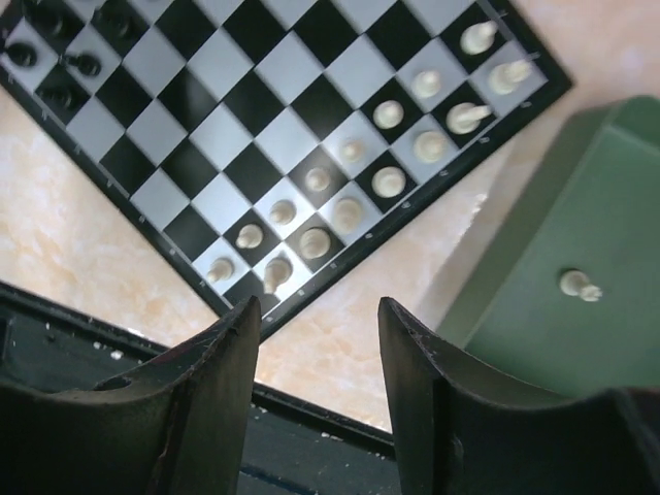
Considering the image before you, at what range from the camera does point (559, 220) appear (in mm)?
274

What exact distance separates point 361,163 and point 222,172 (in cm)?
9.4

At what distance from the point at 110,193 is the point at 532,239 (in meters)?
0.278

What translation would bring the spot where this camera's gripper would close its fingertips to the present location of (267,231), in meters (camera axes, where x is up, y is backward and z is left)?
(0.034, -0.131, 0.039)

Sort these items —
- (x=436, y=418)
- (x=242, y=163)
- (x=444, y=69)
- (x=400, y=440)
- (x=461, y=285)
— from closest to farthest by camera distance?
(x=436, y=418)
(x=400, y=440)
(x=444, y=69)
(x=242, y=163)
(x=461, y=285)

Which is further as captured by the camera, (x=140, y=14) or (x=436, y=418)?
(x=140, y=14)

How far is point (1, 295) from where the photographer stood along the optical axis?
0.331 meters

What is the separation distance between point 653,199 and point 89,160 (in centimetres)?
38.6

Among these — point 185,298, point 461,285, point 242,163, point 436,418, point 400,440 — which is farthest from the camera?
point 185,298

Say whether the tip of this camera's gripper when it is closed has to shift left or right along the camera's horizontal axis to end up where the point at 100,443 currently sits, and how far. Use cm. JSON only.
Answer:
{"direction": "left", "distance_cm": 2.3}

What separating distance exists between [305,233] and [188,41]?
0.473ft

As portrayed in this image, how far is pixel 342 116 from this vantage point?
258 mm

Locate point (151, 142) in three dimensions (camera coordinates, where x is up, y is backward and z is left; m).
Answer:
(0.074, -0.274, 0.122)

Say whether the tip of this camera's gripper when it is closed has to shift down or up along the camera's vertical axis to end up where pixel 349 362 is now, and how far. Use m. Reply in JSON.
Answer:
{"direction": "down", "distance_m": 0.067}

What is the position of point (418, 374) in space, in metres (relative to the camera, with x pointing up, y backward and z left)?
(-0.027, -0.086, -0.019)

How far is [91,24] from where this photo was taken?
260 mm

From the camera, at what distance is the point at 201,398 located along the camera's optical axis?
7.5cm

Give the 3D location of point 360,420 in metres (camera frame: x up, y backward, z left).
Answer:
(-0.137, -0.325, -0.025)

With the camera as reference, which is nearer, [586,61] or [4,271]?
[586,61]

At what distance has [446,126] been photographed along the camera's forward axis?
0.254 m

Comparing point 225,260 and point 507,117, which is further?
point 225,260

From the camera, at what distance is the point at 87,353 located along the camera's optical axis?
33.4cm

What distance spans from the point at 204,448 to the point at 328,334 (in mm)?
236

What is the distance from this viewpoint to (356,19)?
9.63 inches

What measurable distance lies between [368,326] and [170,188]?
6.87 inches

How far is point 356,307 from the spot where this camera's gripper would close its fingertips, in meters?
0.158

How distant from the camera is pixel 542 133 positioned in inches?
10.38
